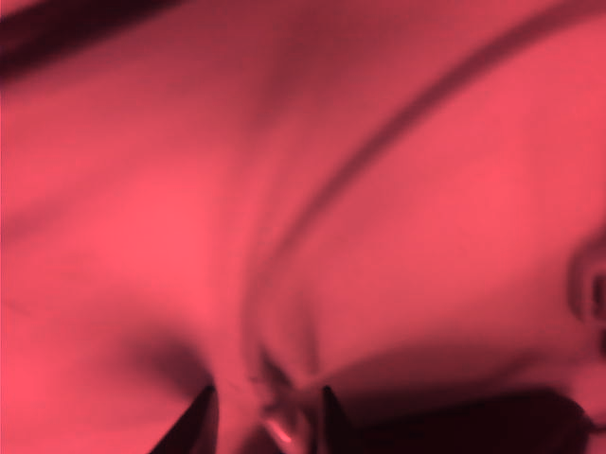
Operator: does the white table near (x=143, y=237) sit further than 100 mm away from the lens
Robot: No
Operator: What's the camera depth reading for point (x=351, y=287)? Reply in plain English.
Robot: The depth is 97 mm.
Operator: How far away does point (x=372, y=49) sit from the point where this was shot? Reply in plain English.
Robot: Somewhere near 72 mm.
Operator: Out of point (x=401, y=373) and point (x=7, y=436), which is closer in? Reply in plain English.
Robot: Point (x=7, y=436) is nearer.
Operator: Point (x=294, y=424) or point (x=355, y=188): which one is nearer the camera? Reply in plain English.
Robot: It's point (x=355, y=188).
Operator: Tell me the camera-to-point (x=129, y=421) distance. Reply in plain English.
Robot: 102 mm from the camera.
